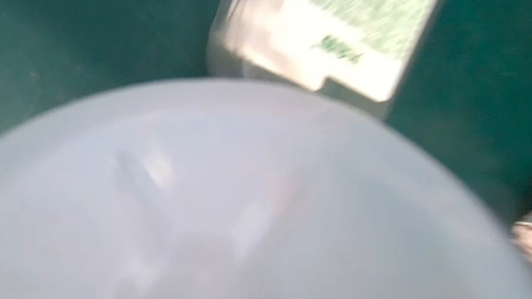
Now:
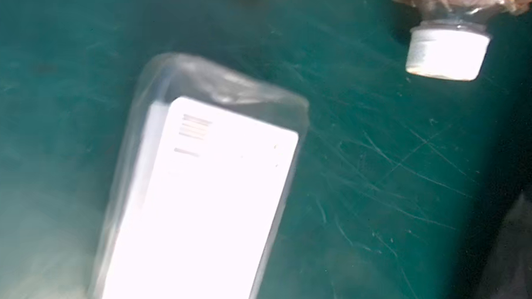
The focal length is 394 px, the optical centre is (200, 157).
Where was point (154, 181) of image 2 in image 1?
out of view
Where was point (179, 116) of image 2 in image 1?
out of view
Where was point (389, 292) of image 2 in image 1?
[502, 127]
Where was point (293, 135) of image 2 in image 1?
out of view
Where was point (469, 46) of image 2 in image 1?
out of view
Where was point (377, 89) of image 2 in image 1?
out of view
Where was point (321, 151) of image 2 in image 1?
out of view
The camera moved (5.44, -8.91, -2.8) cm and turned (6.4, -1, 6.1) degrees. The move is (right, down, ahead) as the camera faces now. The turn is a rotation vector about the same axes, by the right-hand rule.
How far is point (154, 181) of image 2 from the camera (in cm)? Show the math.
Match in image 1: out of view, so can't triangulate
Estimated depth ~ 14.1 cm
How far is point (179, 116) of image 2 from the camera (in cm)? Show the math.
Match in image 1: out of view, so can't triangulate
Estimated depth ~ 13.8 cm
